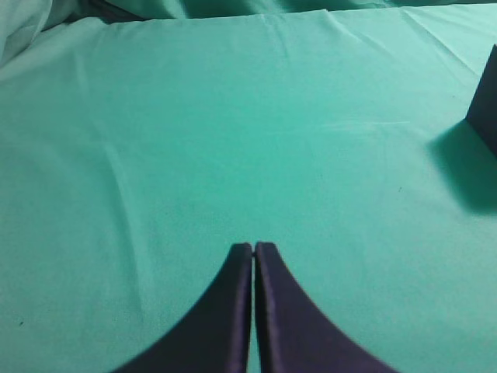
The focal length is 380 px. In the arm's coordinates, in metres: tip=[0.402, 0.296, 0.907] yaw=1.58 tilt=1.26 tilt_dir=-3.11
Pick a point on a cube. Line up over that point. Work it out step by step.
Cube: at (487, 97)
Going straight down, the gripper lands: below the image
Gap right in the image ≈ 0.210 m
Gap up in the image ≈ 0.251 m
Image right, in the arm's axes = (cos(yaw), sin(yaw)) = (cos(1.58), sin(1.58)) = (-0.009, 1.000)
Image up, in the arm's axes = (-sin(yaw), cos(yaw)) = (-1.000, -0.009)
Move = gap right × image right + gap up × image up = 0.210 × (-0.009, 1.000) + 0.251 × (-1.000, -0.009) = (-0.253, 0.208) m
New position = tip + move = (0.402, 0.296) + (-0.253, 0.208) = (0.149, 0.504) m
Length of the move = √((-0.253)² + 0.208²) = 0.328 m
Lined up before the move (within 0.02 m)? 0.328 ≥ 0.02, so no
